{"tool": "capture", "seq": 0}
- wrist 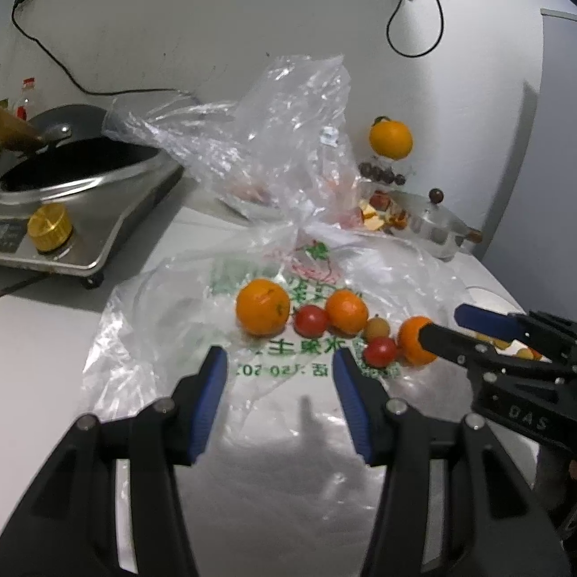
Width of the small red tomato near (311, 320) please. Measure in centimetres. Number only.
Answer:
3.0
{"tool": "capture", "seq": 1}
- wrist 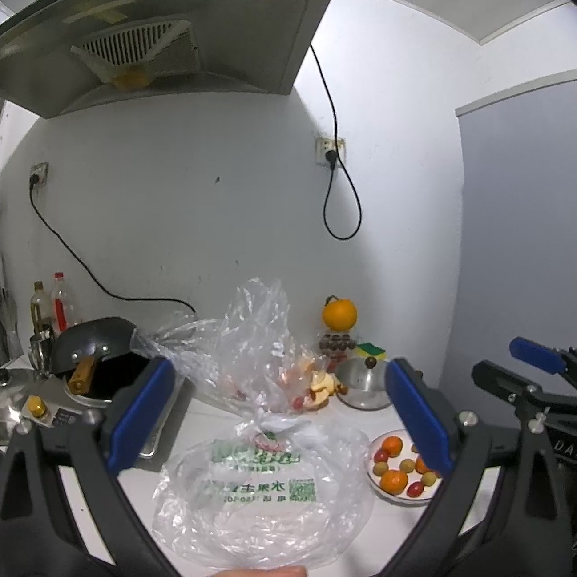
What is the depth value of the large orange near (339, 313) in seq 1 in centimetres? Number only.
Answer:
71.0
